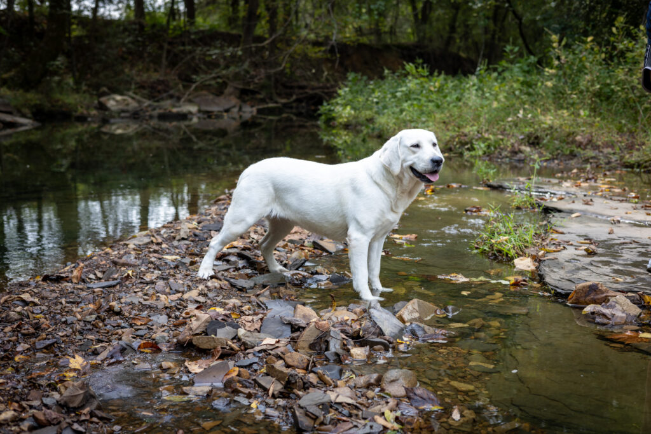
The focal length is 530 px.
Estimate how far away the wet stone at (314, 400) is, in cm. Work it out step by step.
Edge pixels: (297, 402), (331, 398)
Physical size ≈ 19.3 cm
Size in pixels = √((331 - 297)² + (402 - 398)²) = 34 px
Distance = focal length × physical size / size in pixels = 530 × 19.3 / 34 = 300.9 cm
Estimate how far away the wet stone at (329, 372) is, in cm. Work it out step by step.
Edge pixels: (312, 368), (341, 375)
Physical size ≈ 19.5 cm
Size in pixels = √((341 - 312)² + (375 - 368)²) = 30 px
Distance = focal length × physical size / size in pixels = 530 × 19.5 / 30 = 344.5 cm
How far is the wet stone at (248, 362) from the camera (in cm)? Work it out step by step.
Edge pixels: (235, 364), (258, 360)
Physical size ≈ 15.6 cm
Size in pixels = √((258 - 235)² + (364 - 360)²) = 23 px
Distance = focal length × physical size / size in pixels = 530 × 15.6 / 23 = 359.5 cm
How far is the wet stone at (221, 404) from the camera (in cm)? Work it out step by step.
Edge pixels: (211, 403), (229, 403)
Physical size ≈ 10.3 cm
Size in pixels = 229 - 211 = 18 px
Distance = focal length × physical size / size in pixels = 530 × 10.3 / 18 = 303.3 cm
